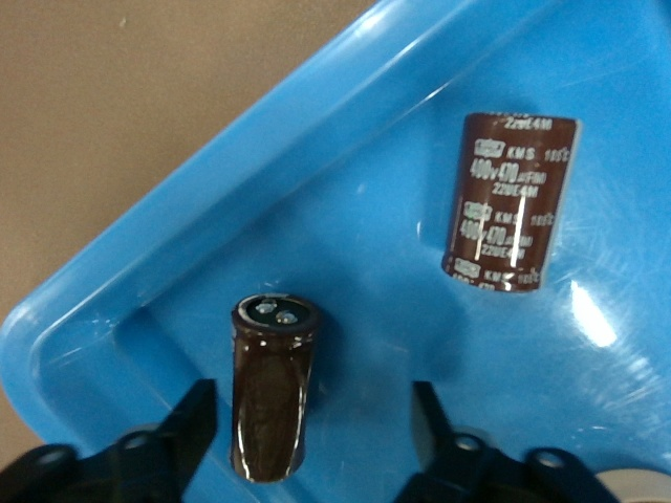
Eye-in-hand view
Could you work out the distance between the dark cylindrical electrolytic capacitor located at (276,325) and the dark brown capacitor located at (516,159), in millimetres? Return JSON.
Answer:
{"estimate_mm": 83}
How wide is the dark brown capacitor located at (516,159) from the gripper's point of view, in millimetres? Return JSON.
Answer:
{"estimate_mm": 25}
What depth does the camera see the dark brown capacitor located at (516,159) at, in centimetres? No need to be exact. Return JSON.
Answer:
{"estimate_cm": 10}
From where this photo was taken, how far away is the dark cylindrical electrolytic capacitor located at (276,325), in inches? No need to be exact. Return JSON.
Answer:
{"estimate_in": 5}
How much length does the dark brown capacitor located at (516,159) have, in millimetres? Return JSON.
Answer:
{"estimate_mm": 45}
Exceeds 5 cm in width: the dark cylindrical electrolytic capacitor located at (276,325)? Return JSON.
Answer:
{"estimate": false}
